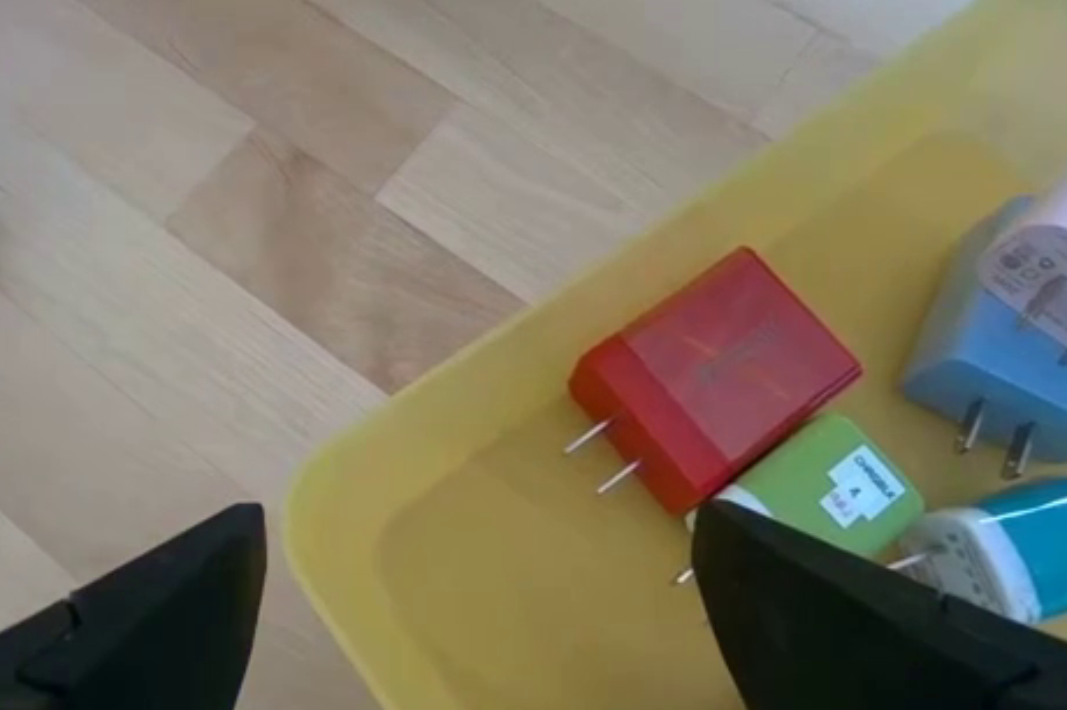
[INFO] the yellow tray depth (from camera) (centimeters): 20.3
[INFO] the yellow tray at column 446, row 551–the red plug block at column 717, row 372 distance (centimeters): 8.4
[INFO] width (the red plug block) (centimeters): 5.9
